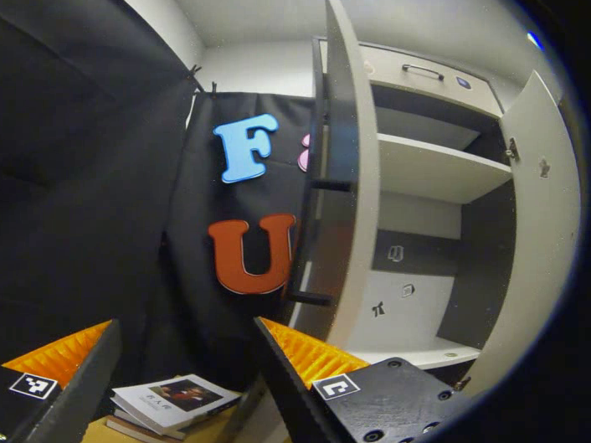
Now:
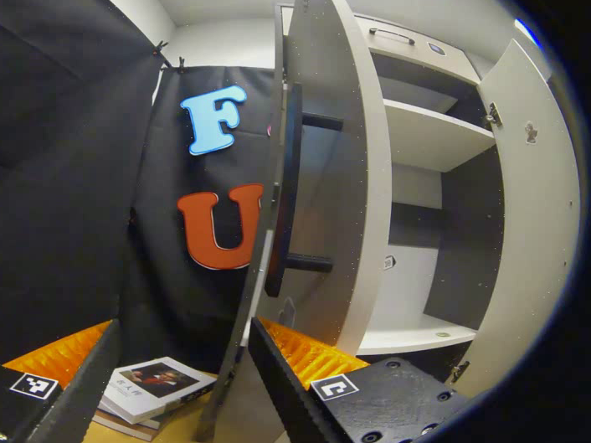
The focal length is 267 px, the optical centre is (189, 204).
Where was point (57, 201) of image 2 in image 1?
[92, 222]
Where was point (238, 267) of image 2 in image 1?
[265, 292]
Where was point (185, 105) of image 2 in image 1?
[218, 131]
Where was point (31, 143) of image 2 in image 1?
[69, 164]
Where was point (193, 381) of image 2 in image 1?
[218, 397]
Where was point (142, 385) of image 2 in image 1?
[171, 400]
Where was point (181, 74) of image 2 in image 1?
[213, 99]
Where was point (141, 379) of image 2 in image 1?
[170, 395]
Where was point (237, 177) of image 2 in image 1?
[268, 206]
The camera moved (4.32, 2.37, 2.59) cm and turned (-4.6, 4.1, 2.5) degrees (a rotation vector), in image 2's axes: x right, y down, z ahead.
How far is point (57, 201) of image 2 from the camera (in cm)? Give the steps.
Same point in image 1: (92, 222)
Lens distortion: too large to triangulate
Estimated depth: about 70.5 cm
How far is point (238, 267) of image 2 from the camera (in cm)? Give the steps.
Same point in image 1: (265, 292)
Lens distortion: too large to triangulate
Estimated depth: about 90.1 cm
